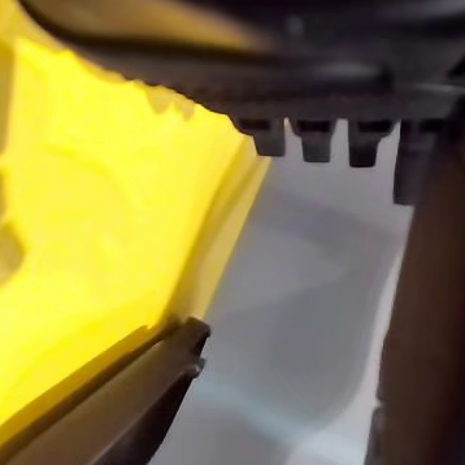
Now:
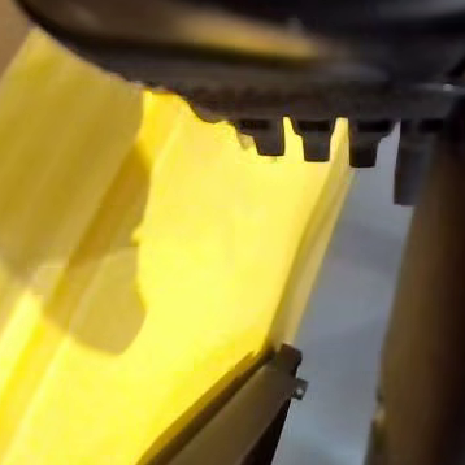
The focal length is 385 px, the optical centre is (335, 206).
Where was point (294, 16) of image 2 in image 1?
on the gripper
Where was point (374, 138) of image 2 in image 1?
on the gripper
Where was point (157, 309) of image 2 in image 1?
out of view
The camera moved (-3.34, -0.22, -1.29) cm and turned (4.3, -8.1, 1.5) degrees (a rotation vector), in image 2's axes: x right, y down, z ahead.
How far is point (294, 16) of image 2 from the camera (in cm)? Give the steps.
Same point in image 1: it moves with the camera, so can't triangulate
Estimated depth ≈ 4.7 cm
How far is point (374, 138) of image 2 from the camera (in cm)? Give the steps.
Same point in image 1: it moves with the camera, so can't triangulate
Estimated depth ≈ 10.1 cm
